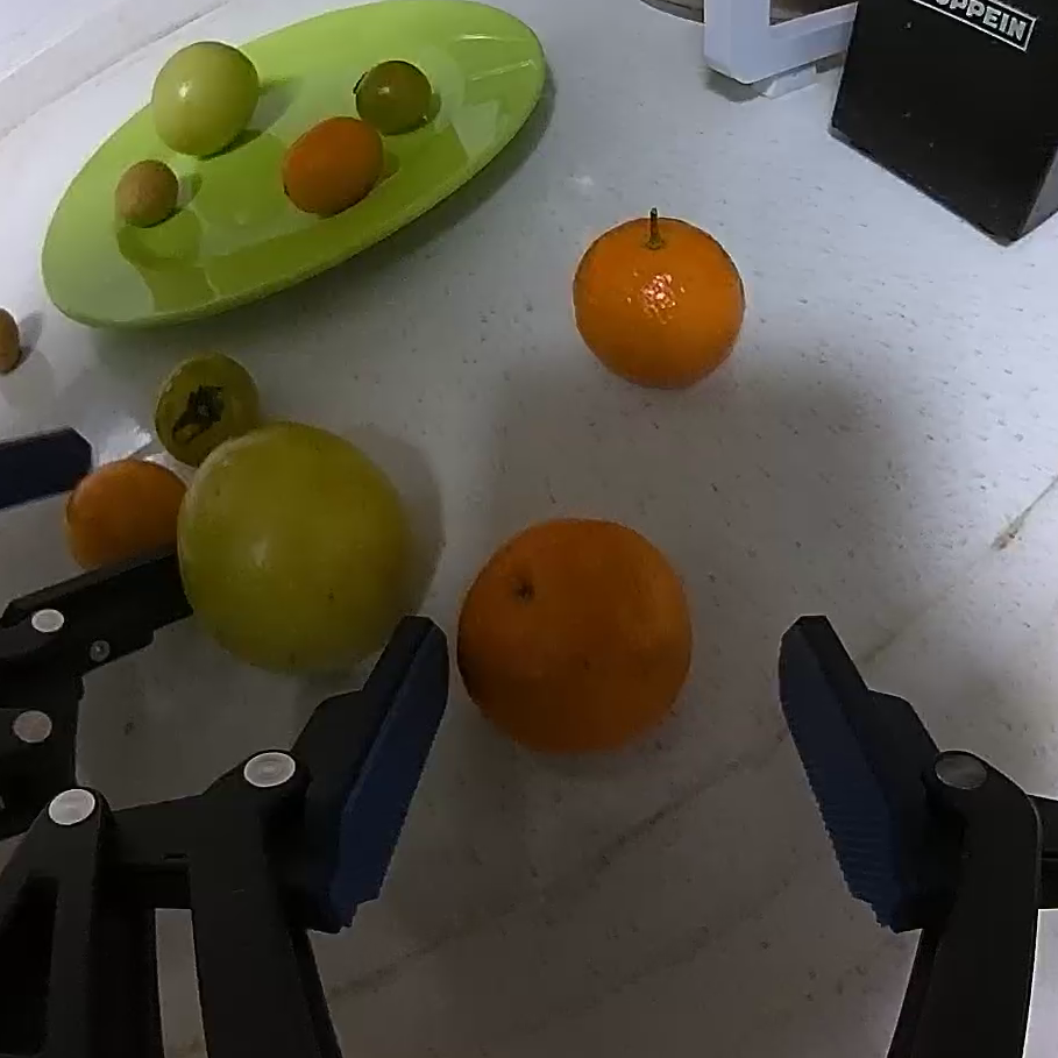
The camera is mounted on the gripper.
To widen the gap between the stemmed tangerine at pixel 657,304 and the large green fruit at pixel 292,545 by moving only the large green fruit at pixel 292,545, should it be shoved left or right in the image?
Left.
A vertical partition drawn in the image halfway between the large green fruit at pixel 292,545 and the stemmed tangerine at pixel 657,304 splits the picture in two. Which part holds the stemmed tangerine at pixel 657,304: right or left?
Right.
